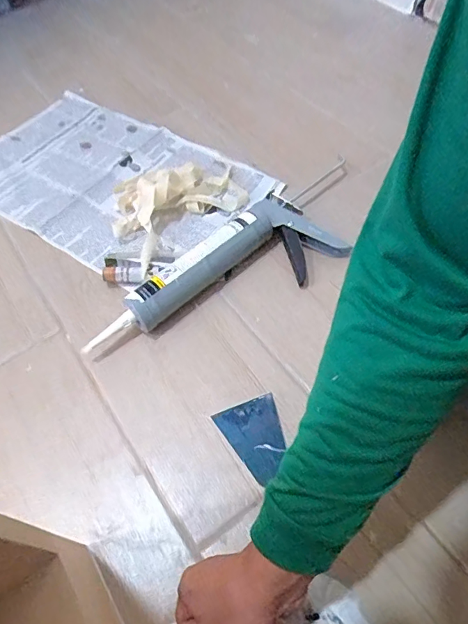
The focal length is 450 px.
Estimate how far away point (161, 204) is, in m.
0.663
